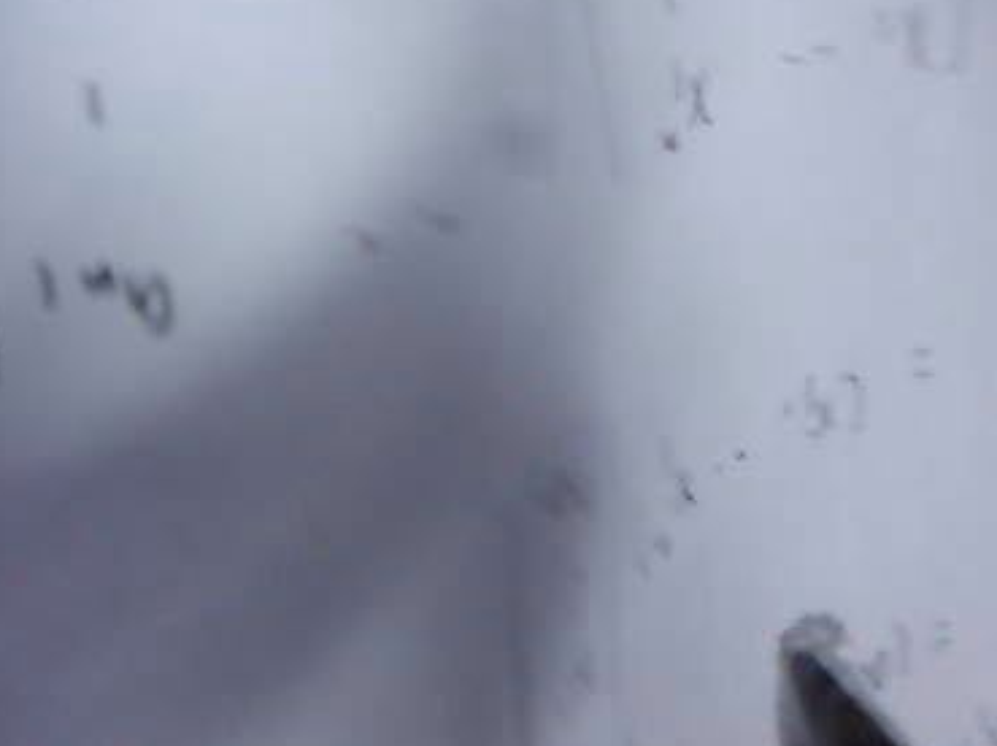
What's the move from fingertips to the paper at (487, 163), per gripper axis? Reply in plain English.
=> 0.4 in right, 1.2 in up and 1.0 in forward in the hand's frame.
